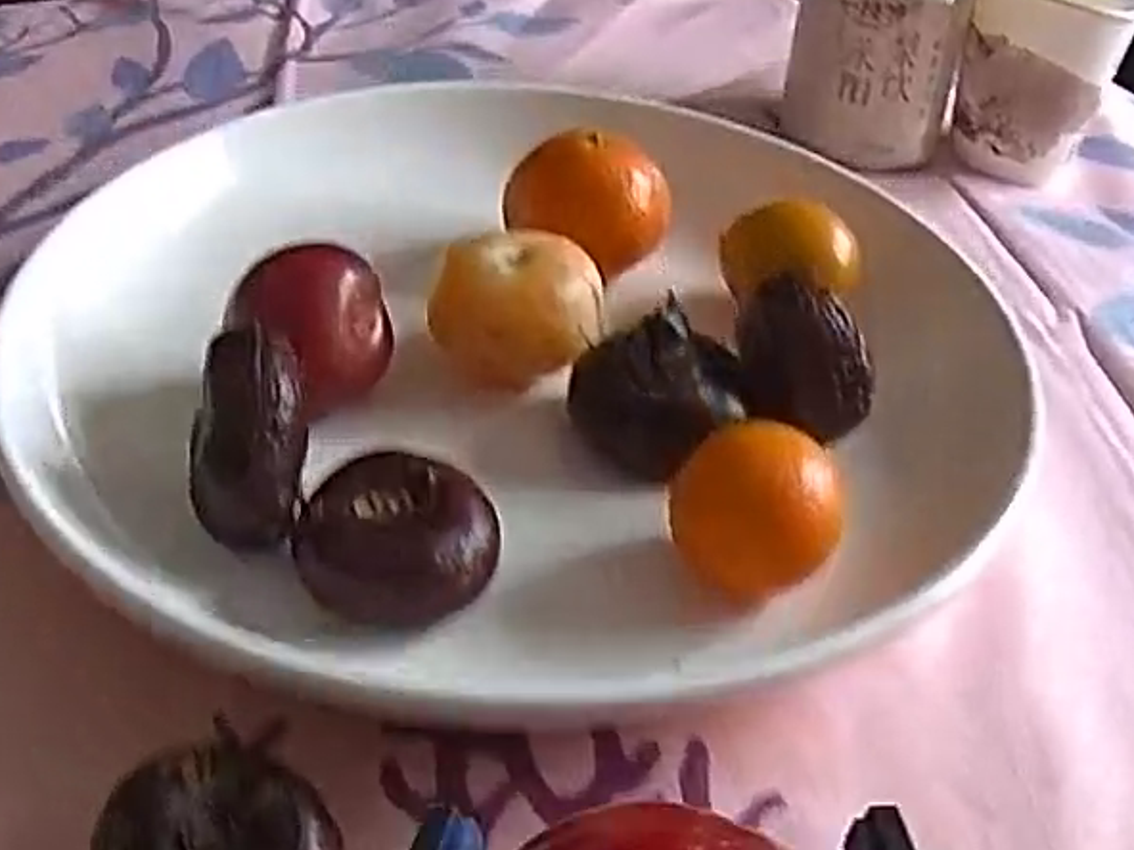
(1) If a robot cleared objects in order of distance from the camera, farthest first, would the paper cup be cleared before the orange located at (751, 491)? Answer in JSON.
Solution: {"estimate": "yes"}
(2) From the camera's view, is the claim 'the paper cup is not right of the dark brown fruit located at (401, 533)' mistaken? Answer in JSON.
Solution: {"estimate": "yes"}
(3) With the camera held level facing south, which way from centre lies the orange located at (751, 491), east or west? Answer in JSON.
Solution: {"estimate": "west"}
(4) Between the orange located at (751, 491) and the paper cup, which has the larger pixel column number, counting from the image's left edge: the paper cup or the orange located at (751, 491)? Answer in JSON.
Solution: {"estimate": "the paper cup"}
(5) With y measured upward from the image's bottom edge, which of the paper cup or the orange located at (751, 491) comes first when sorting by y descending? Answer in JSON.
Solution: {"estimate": "the paper cup"}
